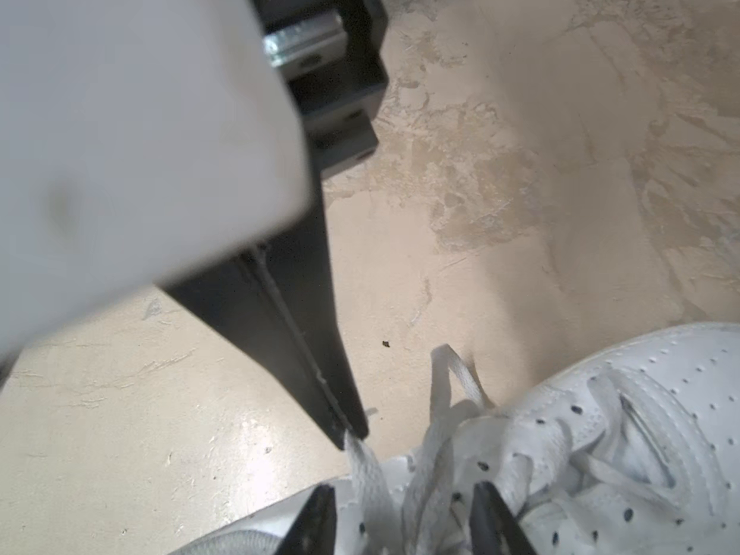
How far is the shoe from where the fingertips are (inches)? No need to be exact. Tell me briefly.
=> The gap between the jaw tips and the shoe is about 4 in.
